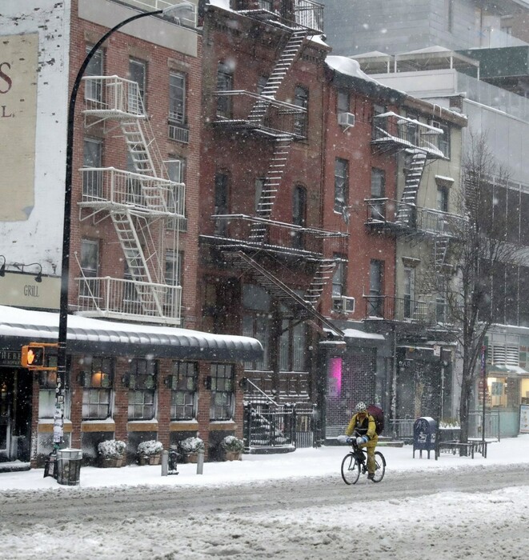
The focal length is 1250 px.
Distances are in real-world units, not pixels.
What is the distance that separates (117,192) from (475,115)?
26.0 meters

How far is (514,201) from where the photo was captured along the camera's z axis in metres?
58.0

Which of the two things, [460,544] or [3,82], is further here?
[3,82]

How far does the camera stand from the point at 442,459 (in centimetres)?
3766

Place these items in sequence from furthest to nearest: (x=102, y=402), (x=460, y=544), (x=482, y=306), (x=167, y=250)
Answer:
(x=482, y=306) > (x=167, y=250) > (x=102, y=402) > (x=460, y=544)

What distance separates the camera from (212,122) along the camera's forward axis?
4025 cm

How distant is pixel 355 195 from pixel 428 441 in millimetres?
12622

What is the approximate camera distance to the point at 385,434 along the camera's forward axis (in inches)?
1896

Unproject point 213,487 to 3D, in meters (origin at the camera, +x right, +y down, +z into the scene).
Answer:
(-1.06, 4.30, 25.92)

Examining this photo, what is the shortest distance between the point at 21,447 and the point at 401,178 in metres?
24.9

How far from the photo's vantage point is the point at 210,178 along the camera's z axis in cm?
4056

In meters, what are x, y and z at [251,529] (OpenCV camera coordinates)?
(-0.18, 3.50, 17.56)

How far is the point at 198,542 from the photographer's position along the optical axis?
52.6ft

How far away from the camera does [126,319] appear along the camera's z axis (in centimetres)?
3488

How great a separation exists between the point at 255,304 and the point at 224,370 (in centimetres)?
752

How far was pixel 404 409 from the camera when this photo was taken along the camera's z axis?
50219 millimetres

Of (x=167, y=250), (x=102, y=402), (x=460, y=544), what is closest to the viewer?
(x=460, y=544)

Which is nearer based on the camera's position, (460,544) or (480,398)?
(460,544)

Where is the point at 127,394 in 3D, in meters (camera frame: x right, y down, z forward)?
(-3.53, 2.96, 32.22)

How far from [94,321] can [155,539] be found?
53.4 feet

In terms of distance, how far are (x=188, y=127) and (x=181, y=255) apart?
398 centimetres

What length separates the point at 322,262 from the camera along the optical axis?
44562 millimetres

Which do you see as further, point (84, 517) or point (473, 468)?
point (473, 468)
